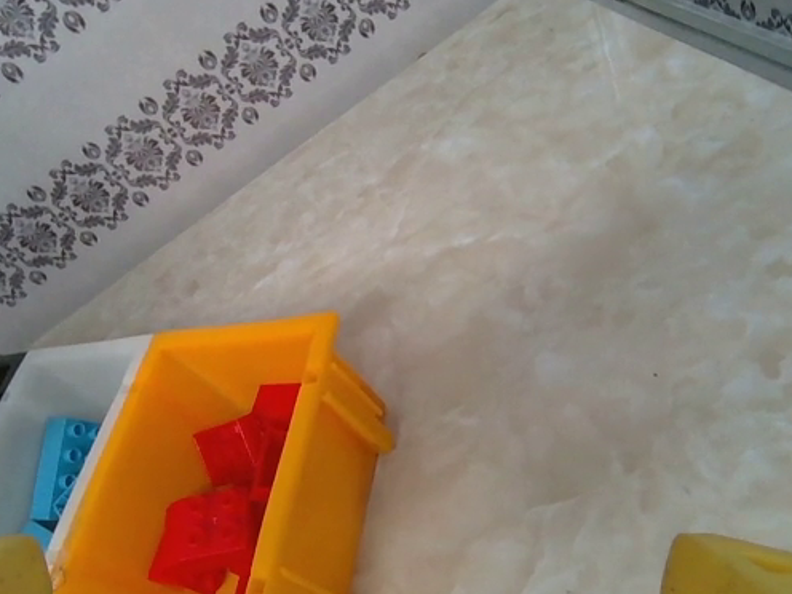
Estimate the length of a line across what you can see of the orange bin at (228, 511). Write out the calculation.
Physical span ≈ 13.4 cm
Endpoints: (86, 485), (359, 536)
Span in the image = √((359 - 86)² + (536 - 485)²) = 278 px
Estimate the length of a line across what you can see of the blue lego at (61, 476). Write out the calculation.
Physical span ≈ 6.3 cm
Endpoints: (53, 520), (74, 418)
Span in the image = √((74 - 53)² + (520 - 418)²) = 104 px
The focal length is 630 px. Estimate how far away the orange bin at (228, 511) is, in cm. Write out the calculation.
Depth = focal length · physical span / span in the image = 630 · 13.4 / 278 = 30.4 cm
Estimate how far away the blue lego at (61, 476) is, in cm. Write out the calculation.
Depth = focal length · physical span / span in the image = 630 · 6.3 / 104 = 38.2 cm
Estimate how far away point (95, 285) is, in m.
0.578
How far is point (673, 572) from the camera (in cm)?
9.2
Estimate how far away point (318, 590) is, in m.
0.252
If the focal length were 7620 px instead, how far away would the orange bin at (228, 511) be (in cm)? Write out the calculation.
Depth = focal length · physical span / span in the image = 7620 · 13.4 / 278 = 367.3 cm
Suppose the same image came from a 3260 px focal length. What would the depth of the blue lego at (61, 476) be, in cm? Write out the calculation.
Depth = focal length · physical span / span in the image = 3260 · 6.3 / 104 = 197.5 cm
